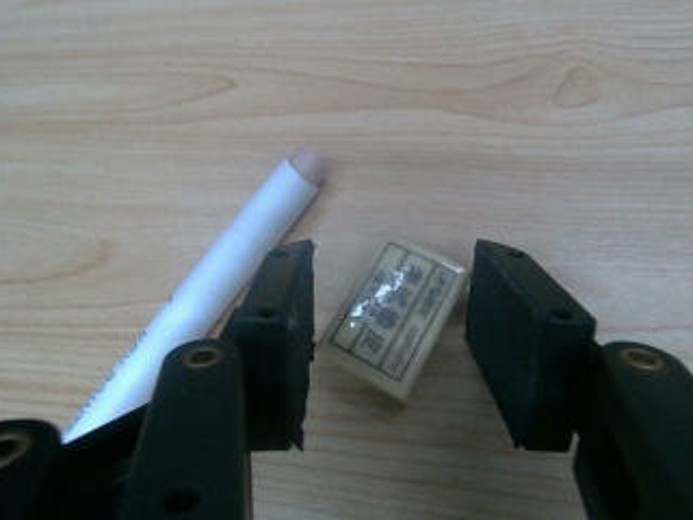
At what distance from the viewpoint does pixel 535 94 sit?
133 mm

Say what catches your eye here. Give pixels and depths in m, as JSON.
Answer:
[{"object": "white pen", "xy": [213, 284], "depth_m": 0.117}, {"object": "small white eraser", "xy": [393, 321], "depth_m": 0.103}]

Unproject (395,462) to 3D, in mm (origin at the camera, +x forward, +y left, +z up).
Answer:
(103, -11, -44)

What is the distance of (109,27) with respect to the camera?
17.8 centimetres

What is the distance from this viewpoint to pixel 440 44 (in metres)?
0.146

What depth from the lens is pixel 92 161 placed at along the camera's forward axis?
15.3cm

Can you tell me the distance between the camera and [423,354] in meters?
0.100

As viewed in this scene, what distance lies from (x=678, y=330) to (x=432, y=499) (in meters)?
0.066

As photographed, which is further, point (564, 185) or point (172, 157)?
point (172, 157)

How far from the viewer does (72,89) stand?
0.551 ft

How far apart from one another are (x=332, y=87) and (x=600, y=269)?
0.305 ft

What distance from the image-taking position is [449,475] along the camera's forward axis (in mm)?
100

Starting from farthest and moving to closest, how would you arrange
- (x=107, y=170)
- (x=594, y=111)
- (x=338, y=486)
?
1. (x=107, y=170)
2. (x=594, y=111)
3. (x=338, y=486)

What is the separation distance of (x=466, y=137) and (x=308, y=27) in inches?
2.76

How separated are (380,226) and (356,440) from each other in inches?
2.12

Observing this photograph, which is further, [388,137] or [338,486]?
[388,137]

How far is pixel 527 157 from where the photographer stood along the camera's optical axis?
0.413 feet

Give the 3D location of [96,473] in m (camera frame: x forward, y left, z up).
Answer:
(0.062, 0.033, -0.028)
